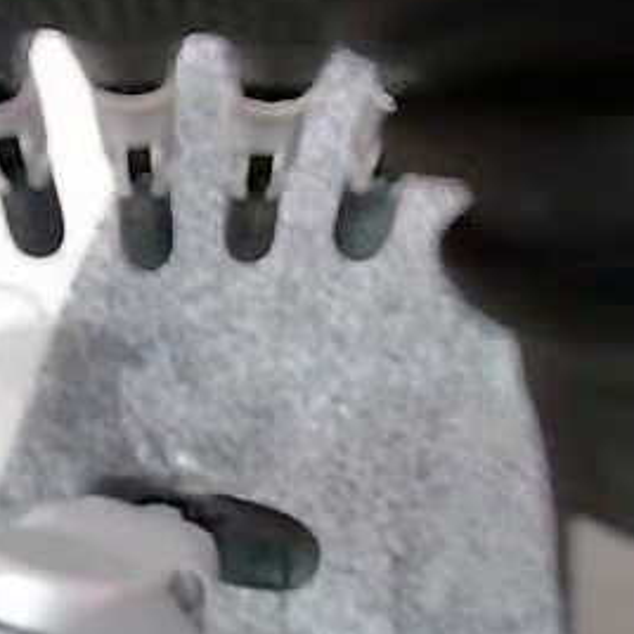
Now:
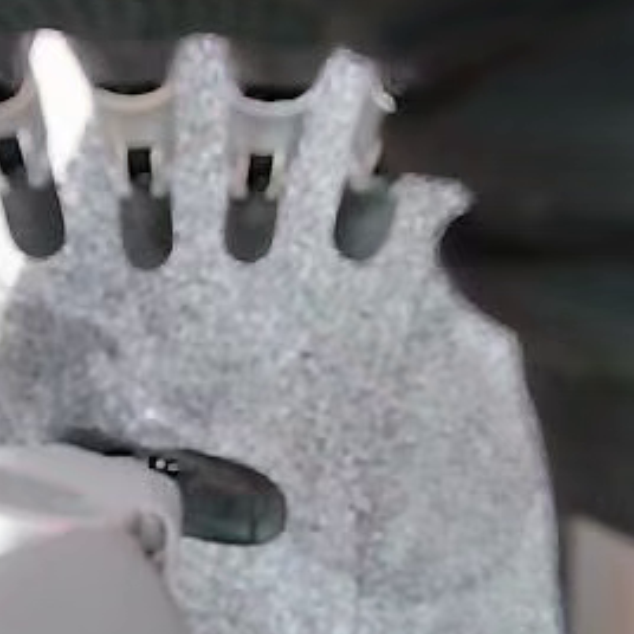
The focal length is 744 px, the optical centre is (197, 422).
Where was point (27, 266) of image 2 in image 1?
[63, 315]
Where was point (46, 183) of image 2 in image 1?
on the gripper
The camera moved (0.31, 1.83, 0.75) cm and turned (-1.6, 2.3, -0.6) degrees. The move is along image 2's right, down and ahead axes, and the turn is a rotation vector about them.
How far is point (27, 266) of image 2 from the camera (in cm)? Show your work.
Same point in image 1: (63, 315)
Lens distortion: small
Without the rotation = (63, 315) rotated by (1.6, -2.3, 0.6) degrees = (33, 291)
Parallax in y = 291 - 266 = 25 px
Pixels from centre = 291 - 422 = -131 px
Depth = (focal length * move down - pixels from centre * move ahead) / parallax = (744 * 1.83 - (-131) * 0.75) / 25 = (1361.52 - (-98.25)) / 25 = 1459.77 / 25 = 58.4 cm
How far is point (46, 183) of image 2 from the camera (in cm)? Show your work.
Same point in image 1: it moves with the camera, so can't triangulate
Depth ~ 18.7 cm
